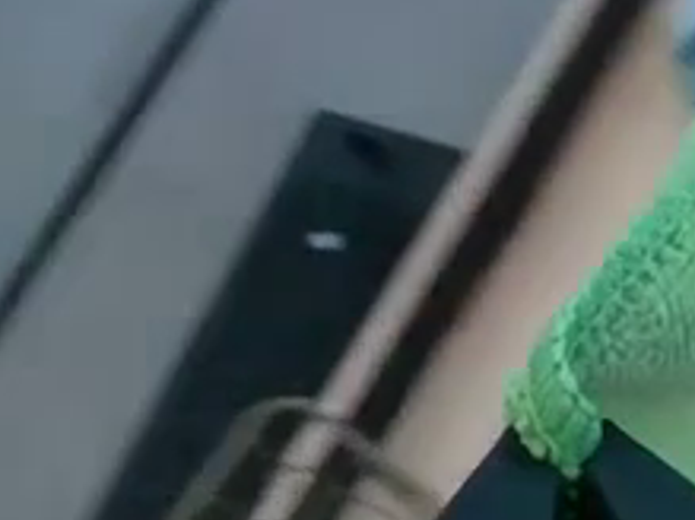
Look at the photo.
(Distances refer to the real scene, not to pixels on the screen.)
Question: Measure how far the spot at (357,229) and the spot at (452,334) are from each other.
Answer: Approx. 15.7 inches

Question: Measure how far the spot at (138,296) and the spot at (112,233) are from each other.
Answer: Approx. 6.6 inches

Question: Measure how far the spot at (179,198) and the spot at (449,359) are from each other.
Answer: Approx. 59.1 inches

Question: How far is the spot at (357,229) from me, looking through this camera?
Answer: Approx. 36.4 inches

Question: Is the spot at (112,233) set back farther from the camera than the spot at (674,7)? Answer yes or no.
Answer: Yes

Question: The spot at (138,296) and the spot at (452,334): which is further from the camera?
Answer: The spot at (138,296)

Question: Check which of the spot at (449,359) and the spot at (179,198) is farther from the camera.
Answer: The spot at (179,198)

